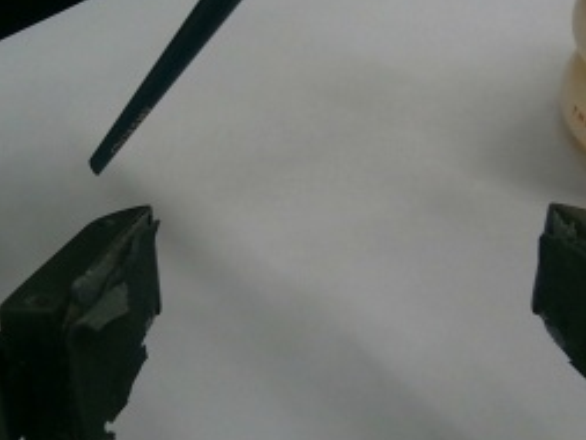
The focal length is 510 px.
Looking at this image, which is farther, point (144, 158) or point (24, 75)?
point (24, 75)

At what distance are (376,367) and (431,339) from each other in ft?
0.07

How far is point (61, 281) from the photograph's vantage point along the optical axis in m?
0.07

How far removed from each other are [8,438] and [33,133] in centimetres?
31.5

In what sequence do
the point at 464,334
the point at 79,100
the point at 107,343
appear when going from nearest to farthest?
the point at 107,343 → the point at 464,334 → the point at 79,100

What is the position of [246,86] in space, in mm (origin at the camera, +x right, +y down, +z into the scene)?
(-28, -81, 306)

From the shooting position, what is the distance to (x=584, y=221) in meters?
0.09

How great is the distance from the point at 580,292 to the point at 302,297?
0.395ft

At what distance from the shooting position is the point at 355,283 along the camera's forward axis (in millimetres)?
193

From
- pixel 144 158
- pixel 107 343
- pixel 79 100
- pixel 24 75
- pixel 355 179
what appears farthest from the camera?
pixel 24 75

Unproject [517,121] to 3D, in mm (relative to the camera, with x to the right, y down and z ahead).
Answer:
(104, -46, 231)

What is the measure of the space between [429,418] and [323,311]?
0.05 metres

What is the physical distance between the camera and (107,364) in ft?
0.25

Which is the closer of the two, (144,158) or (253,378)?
(253,378)

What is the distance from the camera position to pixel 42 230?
0.26 metres

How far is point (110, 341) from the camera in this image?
0.08 metres

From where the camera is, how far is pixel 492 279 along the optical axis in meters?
0.18

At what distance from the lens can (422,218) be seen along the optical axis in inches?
8.12

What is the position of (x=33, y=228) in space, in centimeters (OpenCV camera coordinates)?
(-13.3, 0.4, 26.1)

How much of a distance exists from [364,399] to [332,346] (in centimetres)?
2.2

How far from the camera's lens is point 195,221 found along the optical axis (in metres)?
0.24

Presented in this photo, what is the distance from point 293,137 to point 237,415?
14.4 cm

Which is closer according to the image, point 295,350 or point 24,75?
point 295,350
